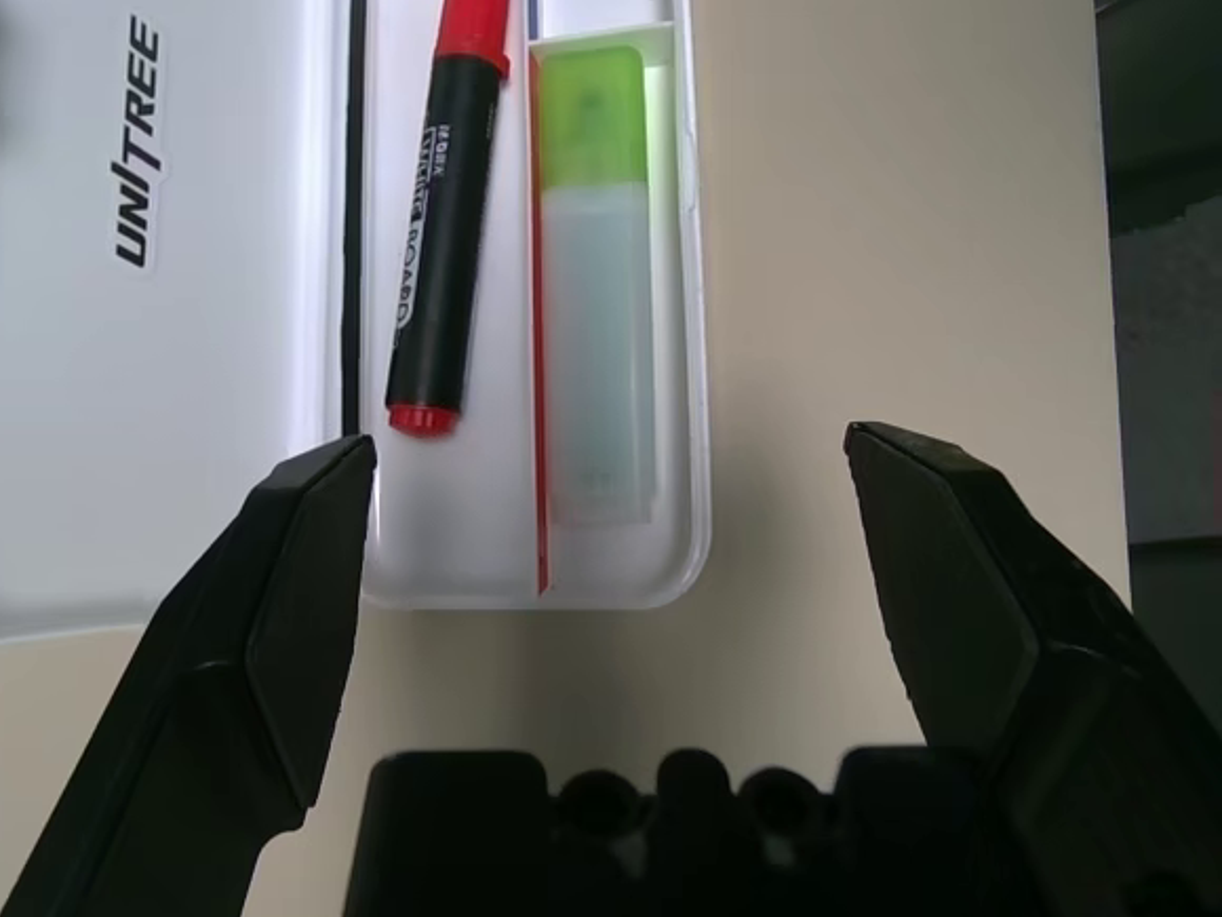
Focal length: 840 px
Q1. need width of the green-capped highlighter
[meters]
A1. 0.024 metres.

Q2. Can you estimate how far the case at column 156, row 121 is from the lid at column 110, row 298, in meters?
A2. 0.039 metres.

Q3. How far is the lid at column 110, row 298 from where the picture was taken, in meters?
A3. 0.158 metres.

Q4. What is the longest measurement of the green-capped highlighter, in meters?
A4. 0.110 metres.

